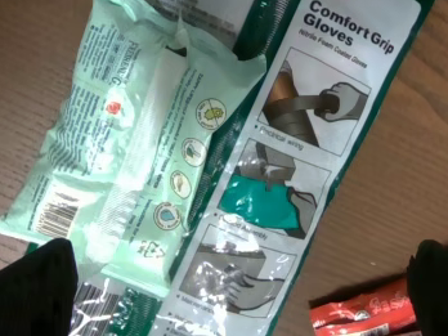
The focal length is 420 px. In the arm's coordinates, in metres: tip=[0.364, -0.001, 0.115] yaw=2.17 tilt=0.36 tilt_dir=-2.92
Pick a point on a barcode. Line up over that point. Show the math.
Barcode: pixel (61, 209)
Spot straight below the gripper: (207, 157)
Gap right in the picture ≈ -0.065 m
Gap up in the picture ≈ -0.019 m
Picture right, in the arm's axes = (cos(yaw), sin(yaw)) = (cos(2.17), sin(2.17)) = (-0.564, 0.826)
Picture up, in the arm's axes = (-sin(yaw), cos(yaw)) = (-0.826, -0.564)
Move = gap right × picture right + gap up × picture up = -0.065 × (-0.564, 0.826) + (-0.019) × (-0.826, -0.564) = (0.052, -0.043) m
Target = tip + move = (0.364, -0.001) + (0.052, -0.043) = (0.416, -0.044) m
Length of the move = √(0.052² + (-0.043)²) = 0.067 m
Lined up before the move (within 0.02 m)? 0.067 ≥ 0.02, so no
